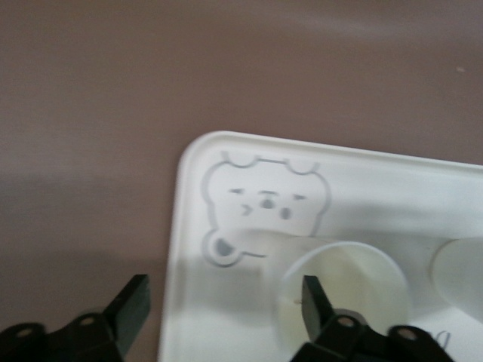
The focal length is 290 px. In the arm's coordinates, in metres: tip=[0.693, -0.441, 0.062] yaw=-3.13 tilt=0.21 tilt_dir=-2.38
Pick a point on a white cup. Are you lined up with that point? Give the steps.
White cup: at (456, 268)
Going straight down, the gripper lands at: (218, 270)
Gap right in the picture ≈ 0.195 m
Gap up in the picture ≈ -0.007 m
Picture right, in the arm's axes = (cos(yaw), sin(yaw)) = (cos(-3.13), sin(-3.13)) = (-1.000, -0.012)
Picture up, in the arm's axes = (-sin(yaw), cos(yaw)) = (0.012, -1.000)
Move = gap right * picture right + gap up * picture up = 0.195 * (-1.000, -0.012) + (-0.007) * (0.012, -1.000) = (-0.195, 0.005) m
Goal = tip + move = (0.693, -0.441) + (-0.195, 0.005) = (0.498, -0.436) m
Length of the move = sqrt((-0.195)^2 + 0.005^2) = 0.195 m
Lined up (within 0.02 m)? 0.195 >= 0.02, so no
